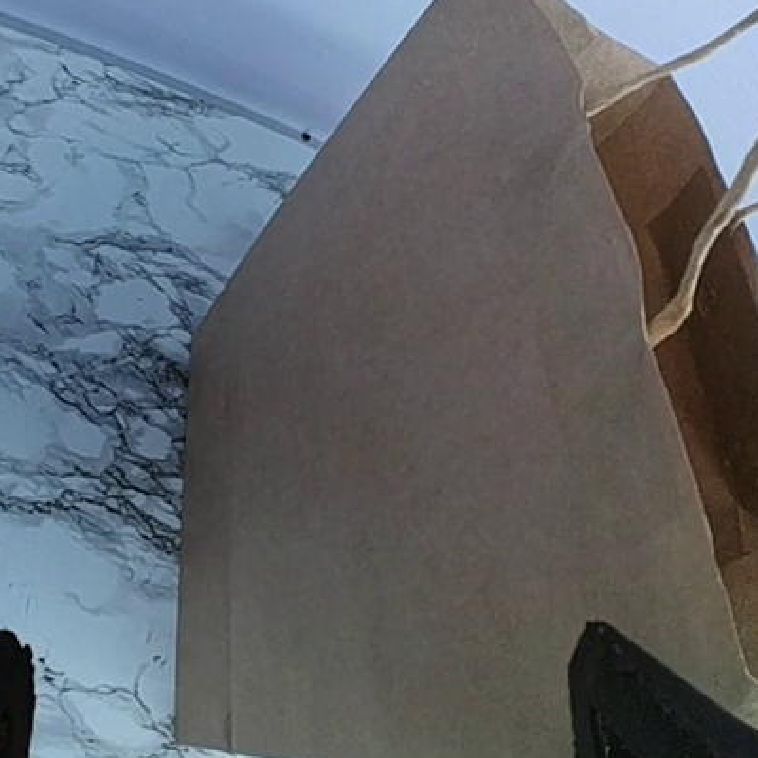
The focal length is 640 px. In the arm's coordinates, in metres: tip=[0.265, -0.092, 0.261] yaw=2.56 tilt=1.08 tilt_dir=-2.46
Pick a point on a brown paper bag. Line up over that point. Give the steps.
Brown paper bag: at (448, 459)
Going straight down, the gripper lands at: (56, 679)
Offset right in the image ≈ 0.062 m
Offset up in the image ≈ 0.058 m
Image right, in the arm's axes = (cos(yaw), sin(yaw)) = (cos(2.56), sin(2.56)) = (-0.836, 0.549)
Image up, in the arm's axes = (-sin(yaw), cos(yaw)) = (-0.549, -0.836)
Move = offset right × image right + offset up × image up = 0.062 × (-0.836, 0.549) + 0.058 × (-0.549, -0.836) = (-0.084, -0.014) m
Target = tip + move = (0.265, -0.092) + (-0.084, -0.014) = (0.181, -0.106) m
Distance to move = √((-0.084)² + (-0.014)²) = 0.085 m
Lined up before moving (within 0.02 m)? 0.085 ≥ 0.02, so no
